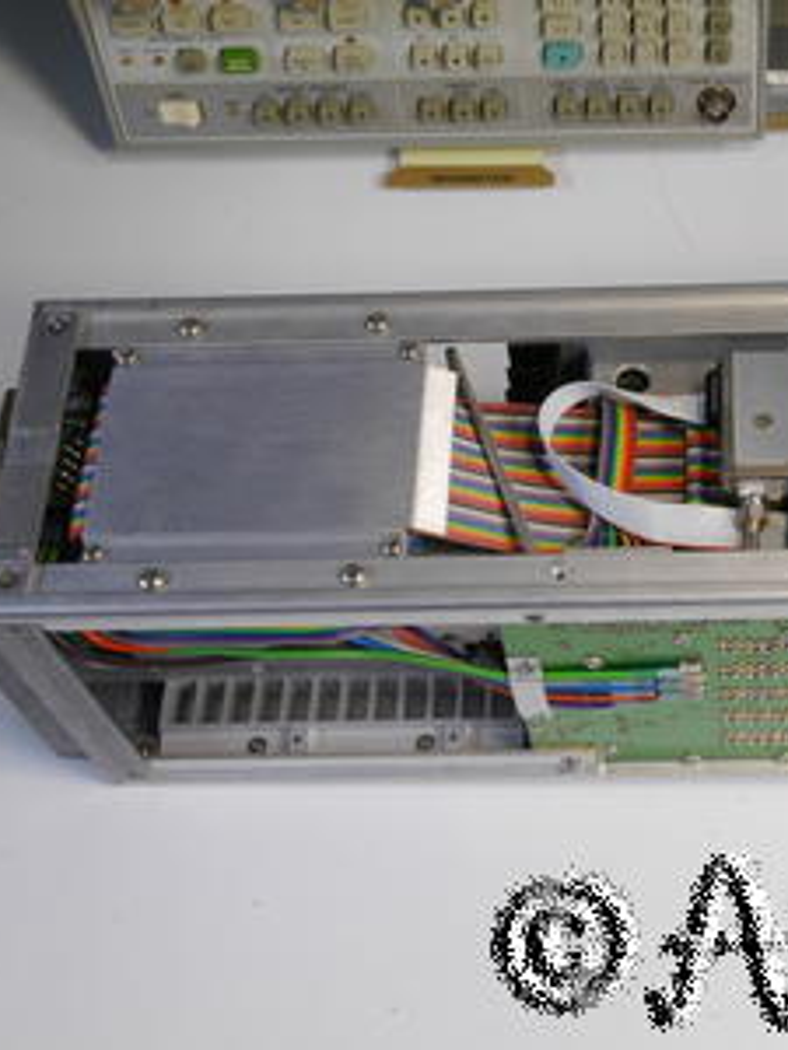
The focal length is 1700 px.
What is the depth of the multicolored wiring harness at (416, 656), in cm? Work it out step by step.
Opposite edges: (79, 634), (661, 699)
Actual span ≈ 17.9 cm
Span in the image = √((661 − 79)² + (699 − 634)²) = 586 px
Distance = focal length × actual span / span in the image = 1700 × 17.9 / 586 = 51.9 cm
